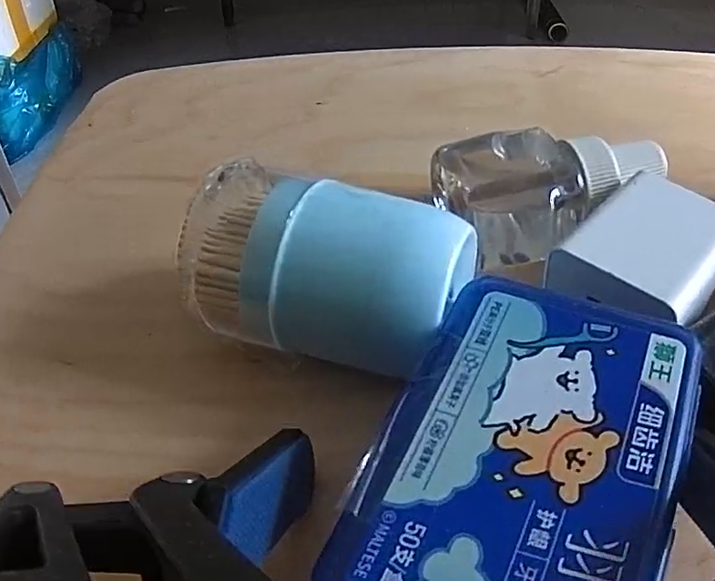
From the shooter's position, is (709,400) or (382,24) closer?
(709,400)

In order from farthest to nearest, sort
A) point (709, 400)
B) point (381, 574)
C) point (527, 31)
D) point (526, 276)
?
point (527, 31) > point (526, 276) > point (709, 400) > point (381, 574)

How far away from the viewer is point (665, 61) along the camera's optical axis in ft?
0.98

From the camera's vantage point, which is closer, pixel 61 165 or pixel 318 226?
pixel 318 226

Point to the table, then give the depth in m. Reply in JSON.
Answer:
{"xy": [74, 357], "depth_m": 0.199}

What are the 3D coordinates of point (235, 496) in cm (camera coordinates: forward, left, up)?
(11.3, 2.2, -3.5)

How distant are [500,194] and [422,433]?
0.299 ft

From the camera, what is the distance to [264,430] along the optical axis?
173 millimetres

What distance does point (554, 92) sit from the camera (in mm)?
283

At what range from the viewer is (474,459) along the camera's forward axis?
122 millimetres

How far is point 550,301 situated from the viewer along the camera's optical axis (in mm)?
148

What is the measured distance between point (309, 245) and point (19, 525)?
9.1cm

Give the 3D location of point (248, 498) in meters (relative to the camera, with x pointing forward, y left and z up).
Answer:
(0.117, 0.020, -0.037)

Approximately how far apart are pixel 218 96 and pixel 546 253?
0.621ft

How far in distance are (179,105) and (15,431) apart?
0.18m

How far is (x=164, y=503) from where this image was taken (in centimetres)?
9.7

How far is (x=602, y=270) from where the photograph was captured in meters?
0.16

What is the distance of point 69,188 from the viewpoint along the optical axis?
267 mm
